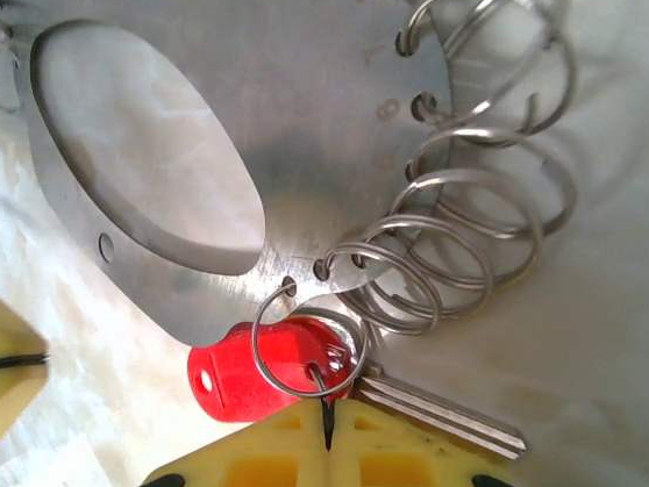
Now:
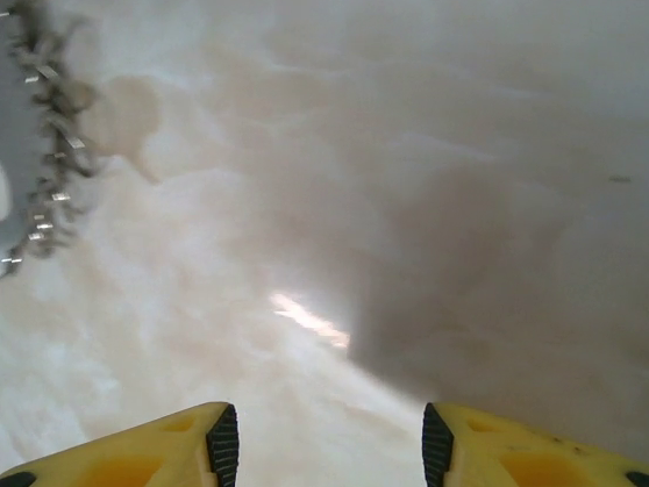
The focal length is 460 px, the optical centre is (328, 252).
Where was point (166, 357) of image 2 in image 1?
[137, 384]
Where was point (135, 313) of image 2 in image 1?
[110, 345]
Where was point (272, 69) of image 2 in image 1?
[162, 113]
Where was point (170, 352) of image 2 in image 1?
[138, 380]
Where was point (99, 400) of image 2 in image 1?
[100, 426]
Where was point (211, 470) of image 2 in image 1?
on the gripper
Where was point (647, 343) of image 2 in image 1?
[498, 345]
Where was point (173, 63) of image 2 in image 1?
[97, 119]
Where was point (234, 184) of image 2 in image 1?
[155, 221]
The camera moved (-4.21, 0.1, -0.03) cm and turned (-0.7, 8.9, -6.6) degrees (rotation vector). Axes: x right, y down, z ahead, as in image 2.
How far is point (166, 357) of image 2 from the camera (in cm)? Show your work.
Match in image 1: (137, 384)
Lens distortion: small
Corrected for the turn = (137, 384) rotated by (0.7, -8.9, 6.6) degrees = (32, 360)
Parallax in x = 32 − 166 = -134 px
Pixels from centre = 32 − 328 = -296 px
Depth = (focal length × move right − pixels from centre × move ahead) / parallax = (460 × (-4.21) − (-296) × (-0.03)) / (-134) = (-1936.6 − 8.88) / (-134) = -1945.48 / (-134) = 14.5 cm
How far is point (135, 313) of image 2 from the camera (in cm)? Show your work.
Match in image 1: (110, 345)
Lens distortion: small
Corrected for the turn = (110, 345) rotated by (0.7, -8.9, 6.6) degrees = (5, 315)
Parallax in x = 5 − 135 = -130 px
Pixels from centre = 5 − 328 = -323 px
Depth = (focal length × move right − pixels from centre × move ahead) / parallax = (460 × (-4.21) − (-323) × (-0.03)) / (-130) = (-1936.6 − 9.69) / (-130) = -1946.29 / (-130) = 15.0 cm
